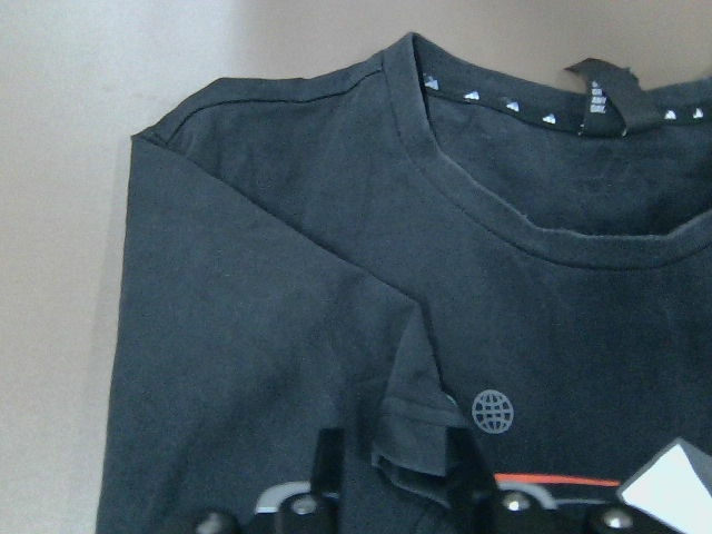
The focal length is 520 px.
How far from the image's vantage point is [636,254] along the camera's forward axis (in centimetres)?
25.2

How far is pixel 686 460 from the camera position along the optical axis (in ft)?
0.534

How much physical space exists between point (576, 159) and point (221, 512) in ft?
0.810

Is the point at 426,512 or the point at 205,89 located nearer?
the point at 426,512

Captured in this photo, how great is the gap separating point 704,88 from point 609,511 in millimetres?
268

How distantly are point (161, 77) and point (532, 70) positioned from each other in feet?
0.665

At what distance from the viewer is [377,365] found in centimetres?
22.0

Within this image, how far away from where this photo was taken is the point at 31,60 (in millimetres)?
262

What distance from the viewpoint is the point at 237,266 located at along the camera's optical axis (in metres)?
0.234

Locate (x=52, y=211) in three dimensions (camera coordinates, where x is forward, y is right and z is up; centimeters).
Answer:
(24.6, -14.4, 2.8)

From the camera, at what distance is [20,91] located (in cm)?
25.8

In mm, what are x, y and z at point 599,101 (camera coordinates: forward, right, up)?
(275, 129, 90)

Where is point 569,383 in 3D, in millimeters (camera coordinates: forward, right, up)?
(234, 96, -51)

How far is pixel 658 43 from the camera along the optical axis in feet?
1.014

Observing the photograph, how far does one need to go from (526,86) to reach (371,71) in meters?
0.084

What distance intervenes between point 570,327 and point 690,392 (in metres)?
0.060

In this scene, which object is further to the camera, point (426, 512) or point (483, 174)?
point (483, 174)

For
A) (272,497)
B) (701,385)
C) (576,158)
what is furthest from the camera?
(576,158)

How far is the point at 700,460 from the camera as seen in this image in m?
0.162

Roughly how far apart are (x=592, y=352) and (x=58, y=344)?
0.244 m

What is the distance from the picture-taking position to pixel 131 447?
204mm

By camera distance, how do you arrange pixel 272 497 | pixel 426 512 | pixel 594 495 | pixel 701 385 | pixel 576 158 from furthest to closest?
pixel 576 158 > pixel 701 385 > pixel 426 512 > pixel 594 495 > pixel 272 497

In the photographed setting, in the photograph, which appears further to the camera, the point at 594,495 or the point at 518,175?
the point at 518,175
